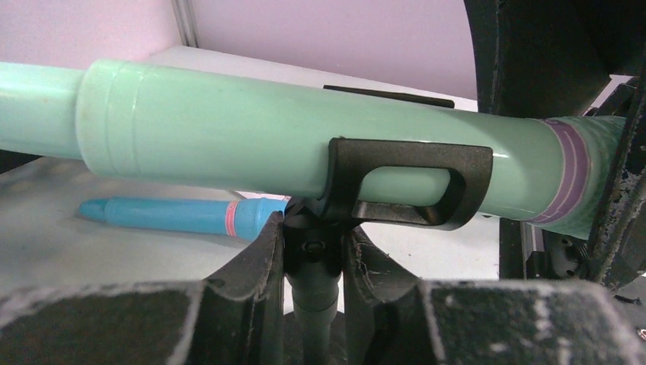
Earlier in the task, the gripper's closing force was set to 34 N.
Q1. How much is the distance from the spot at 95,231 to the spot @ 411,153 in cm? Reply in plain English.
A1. Best guess: 37.5 centimetres.

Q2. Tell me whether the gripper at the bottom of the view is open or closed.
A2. The gripper is mostly closed, with its dark fingers close together.

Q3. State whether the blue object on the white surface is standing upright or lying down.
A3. The blue object is lying down on its side.

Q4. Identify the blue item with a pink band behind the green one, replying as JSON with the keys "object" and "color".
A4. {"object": "marker-like tube with a tapered tip", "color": "blue"}

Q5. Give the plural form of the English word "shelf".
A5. The plural of "shelf" is "shelves".

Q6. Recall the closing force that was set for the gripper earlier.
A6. 34 N

